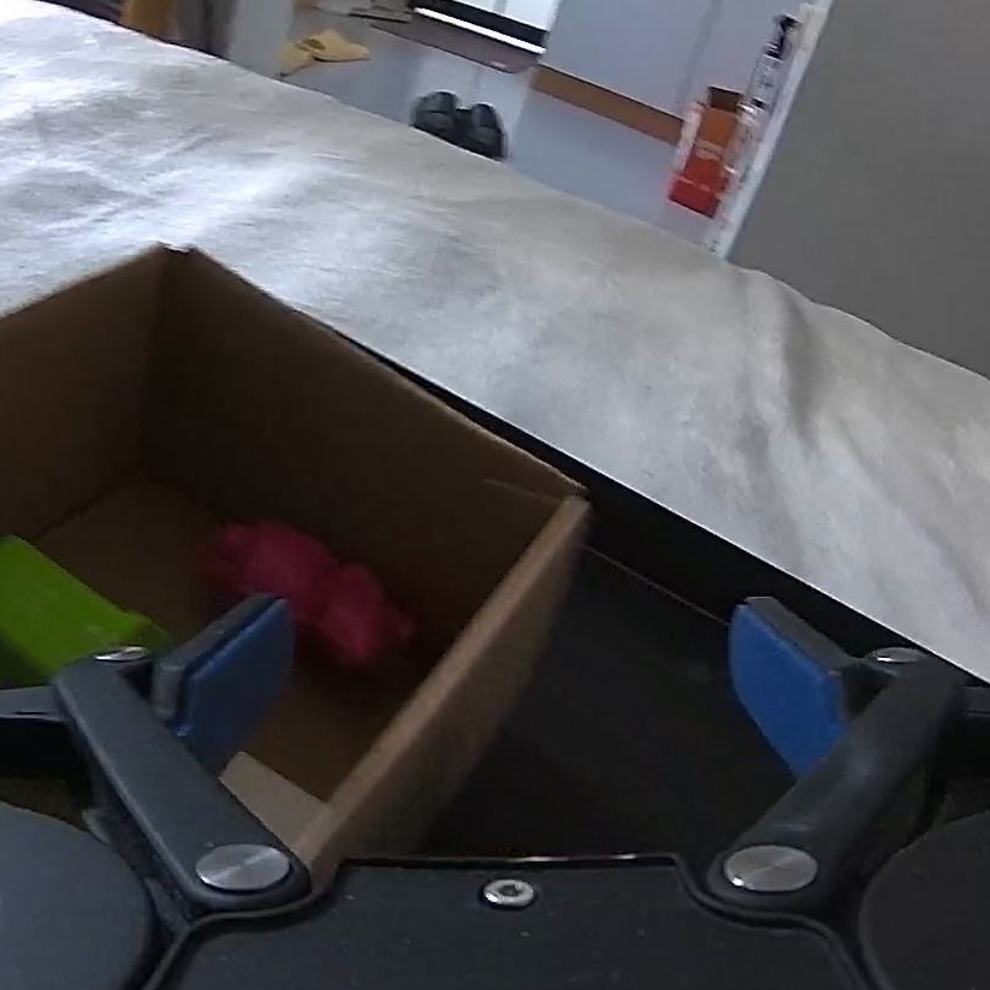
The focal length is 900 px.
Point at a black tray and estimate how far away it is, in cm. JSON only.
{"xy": [640, 635], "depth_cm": 31.3}
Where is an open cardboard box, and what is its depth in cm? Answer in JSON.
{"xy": [437, 682], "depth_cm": 16.4}
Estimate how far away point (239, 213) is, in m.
0.524
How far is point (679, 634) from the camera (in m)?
0.318
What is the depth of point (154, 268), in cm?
24.7
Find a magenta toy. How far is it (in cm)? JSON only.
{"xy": [318, 585], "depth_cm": 24.3}
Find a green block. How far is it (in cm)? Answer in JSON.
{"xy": [40, 610], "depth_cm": 18.8}
